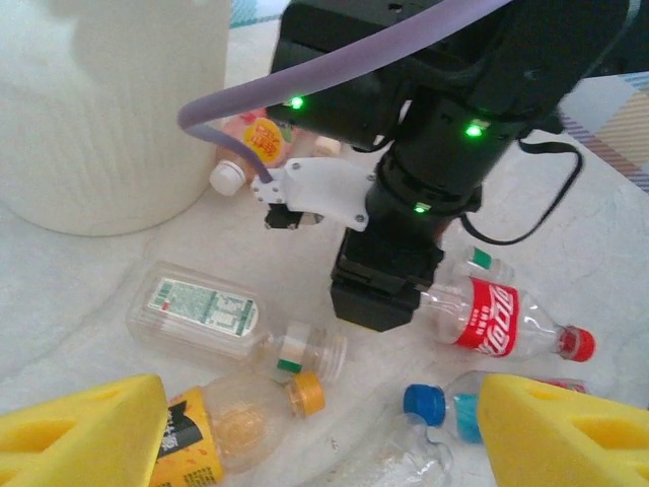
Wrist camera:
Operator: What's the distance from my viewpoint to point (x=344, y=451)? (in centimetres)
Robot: 30.6 cm.
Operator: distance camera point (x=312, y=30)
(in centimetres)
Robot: 17.1 cm.
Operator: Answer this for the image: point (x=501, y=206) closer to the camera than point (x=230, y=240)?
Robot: No.
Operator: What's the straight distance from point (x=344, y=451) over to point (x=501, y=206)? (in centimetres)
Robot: 35.3 cm.
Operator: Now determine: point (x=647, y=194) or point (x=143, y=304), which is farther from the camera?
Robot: Point (x=647, y=194).
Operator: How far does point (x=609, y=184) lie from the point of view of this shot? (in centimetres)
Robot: 57.2 cm.
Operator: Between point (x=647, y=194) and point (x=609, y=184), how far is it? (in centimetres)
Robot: 5.9 cm.
